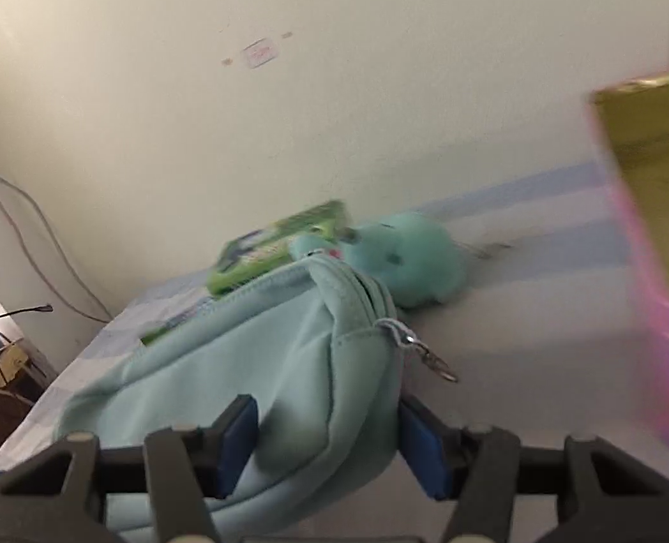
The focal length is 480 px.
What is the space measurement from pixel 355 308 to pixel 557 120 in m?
0.37

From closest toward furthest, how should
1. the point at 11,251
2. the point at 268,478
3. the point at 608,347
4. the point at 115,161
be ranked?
the point at 268,478
the point at 608,347
the point at 115,161
the point at 11,251

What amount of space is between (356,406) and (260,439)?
3.0 cm

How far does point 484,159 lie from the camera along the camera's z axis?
0.45 m

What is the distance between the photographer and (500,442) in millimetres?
88

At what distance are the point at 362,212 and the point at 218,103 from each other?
20.7cm

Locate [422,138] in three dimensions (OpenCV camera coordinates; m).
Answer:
(0.088, -0.134, 0.458)

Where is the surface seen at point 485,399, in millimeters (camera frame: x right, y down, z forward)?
(75, 63, 220)

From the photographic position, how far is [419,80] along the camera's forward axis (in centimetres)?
42.3

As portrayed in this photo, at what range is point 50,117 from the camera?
0.60 meters

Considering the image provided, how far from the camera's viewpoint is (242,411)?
0.383 feet

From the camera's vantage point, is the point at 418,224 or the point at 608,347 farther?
the point at 418,224

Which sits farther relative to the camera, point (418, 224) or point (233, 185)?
point (233, 185)

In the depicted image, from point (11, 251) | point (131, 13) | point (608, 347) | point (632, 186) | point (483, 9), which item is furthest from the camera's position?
point (11, 251)

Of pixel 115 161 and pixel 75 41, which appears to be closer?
pixel 75 41

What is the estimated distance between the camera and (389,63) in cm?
42.3

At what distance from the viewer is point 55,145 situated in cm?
62.8

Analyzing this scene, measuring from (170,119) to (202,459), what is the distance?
1.747 ft

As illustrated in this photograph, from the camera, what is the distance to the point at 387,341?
0.416 feet

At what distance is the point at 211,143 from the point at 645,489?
0.55 meters

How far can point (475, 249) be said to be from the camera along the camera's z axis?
34.3 centimetres

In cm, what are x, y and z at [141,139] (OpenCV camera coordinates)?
(-25.3, -17.6, 57.1)

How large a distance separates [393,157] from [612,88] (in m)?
0.23
